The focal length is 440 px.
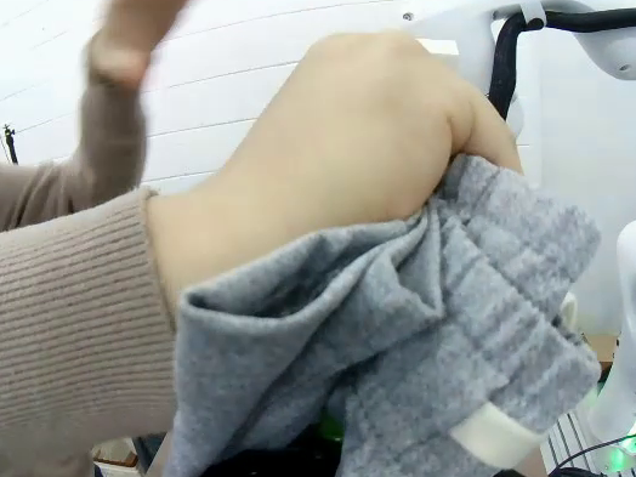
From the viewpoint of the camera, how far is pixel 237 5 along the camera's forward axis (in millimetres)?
1567

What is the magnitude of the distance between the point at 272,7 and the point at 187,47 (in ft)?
1.264

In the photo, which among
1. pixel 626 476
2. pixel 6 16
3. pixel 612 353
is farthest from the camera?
pixel 6 16

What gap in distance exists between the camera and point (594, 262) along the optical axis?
65.86 inches

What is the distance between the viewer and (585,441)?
65.9cm

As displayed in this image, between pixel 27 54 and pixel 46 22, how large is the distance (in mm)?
192

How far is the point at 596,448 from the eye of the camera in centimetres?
60.7

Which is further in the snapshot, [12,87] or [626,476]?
[12,87]

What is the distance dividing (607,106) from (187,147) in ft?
5.738

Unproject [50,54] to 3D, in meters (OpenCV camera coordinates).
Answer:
(-1.243, -0.885, 1.666)

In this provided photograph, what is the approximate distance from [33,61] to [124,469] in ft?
6.189

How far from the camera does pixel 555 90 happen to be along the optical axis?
1444 mm

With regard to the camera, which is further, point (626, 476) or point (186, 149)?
point (186, 149)

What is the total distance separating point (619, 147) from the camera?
148.0 cm

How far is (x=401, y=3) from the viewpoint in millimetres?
1514

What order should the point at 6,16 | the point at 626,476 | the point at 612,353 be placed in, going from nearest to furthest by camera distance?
1. the point at 626,476
2. the point at 612,353
3. the point at 6,16

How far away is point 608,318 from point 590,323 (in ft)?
0.349

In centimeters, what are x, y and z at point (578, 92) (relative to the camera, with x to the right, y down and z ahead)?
(101.0, -57.3, 143.4)

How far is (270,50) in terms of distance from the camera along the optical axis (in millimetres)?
1628

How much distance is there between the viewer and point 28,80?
5.641 feet

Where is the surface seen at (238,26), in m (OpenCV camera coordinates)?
(-0.311, -0.853, 1.600)

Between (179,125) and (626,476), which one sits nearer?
(626,476)

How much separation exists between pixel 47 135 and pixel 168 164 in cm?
68.7
